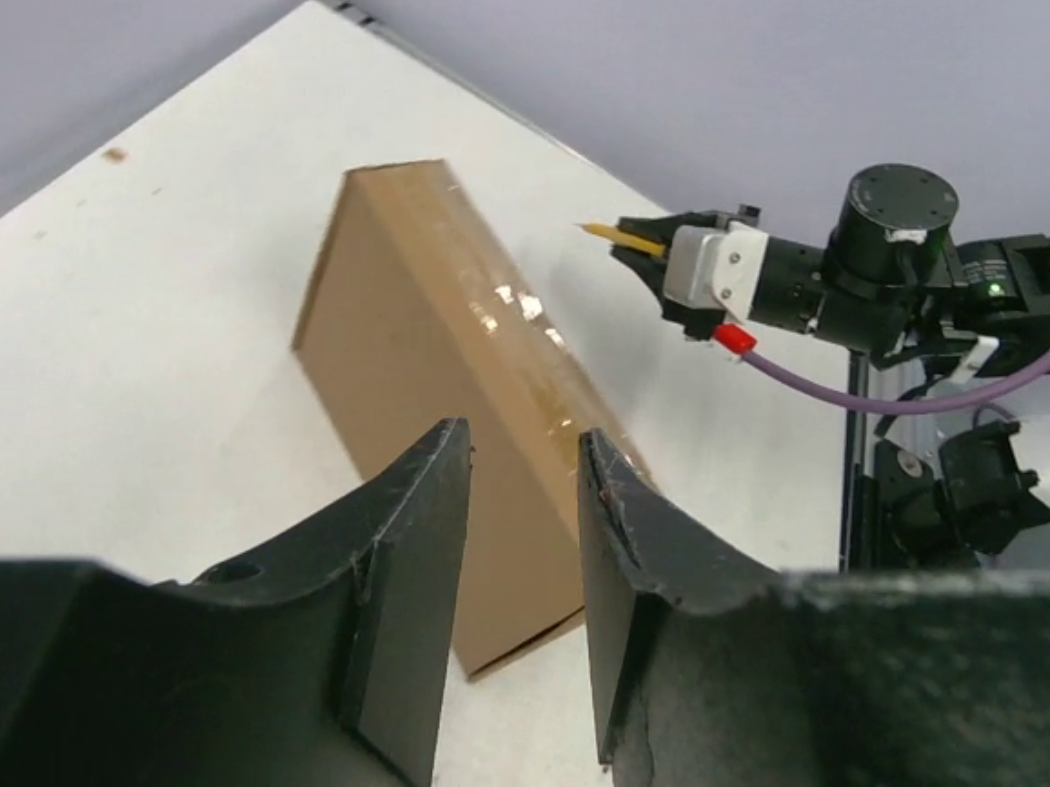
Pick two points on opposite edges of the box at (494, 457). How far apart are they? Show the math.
Real span: about 25.5 cm
Endpoints: (345, 178), (577, 611)
Apparent span = sqrt((577 - 345)^2 + (611 - 178)^2) = 491 px
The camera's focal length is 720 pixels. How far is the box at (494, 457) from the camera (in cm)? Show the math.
Distance from the camera = focal length * real span / apparent span = 720 * 25.5 / 491 = 37.4 cm
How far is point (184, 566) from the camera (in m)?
0.416
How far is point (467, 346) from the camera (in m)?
0.355
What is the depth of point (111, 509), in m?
0.416
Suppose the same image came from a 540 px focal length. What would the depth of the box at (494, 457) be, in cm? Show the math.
Distance from the camera = focal length * real span / apparent span = 540 * 25.5 / 491 = 28.0 cm
